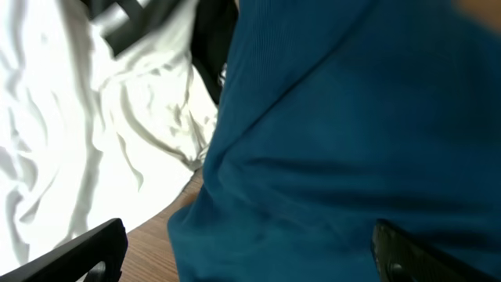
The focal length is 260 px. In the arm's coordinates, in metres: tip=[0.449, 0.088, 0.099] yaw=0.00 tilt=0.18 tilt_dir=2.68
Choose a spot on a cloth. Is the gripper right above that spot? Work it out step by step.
Cloth: pixel (108, 110)
Where the gripper would land: (271, 140)
Gap right in the image ≈ -0.116 m
Gap up in the image ≈ 0.020 m
Image right, in the arm's axes = (cos(yaw), sin(yaw)) = (cos(0.00), sin(0.00)) = (1.000, 0.000)
Image up, in the arm's axes = (-sin(yaw), cos(yaw)) = (0.000, 1.000)
Move = gap right * image right + gap up * image up = -0.116 * (1.000, 0.000) + 0.020 * (0.000, 1.000) = (-0.116, 0.020) m
New position = tip + move = (0.449, 0.088) + (-0.116, 0.020) = (0.333, 0.108) m
Distance to move = sqrt((-0.116)^2 + 0.020^2) = 0.118 m
Lined up (within 0.02 m)? 0.118 >= 0.02, so no
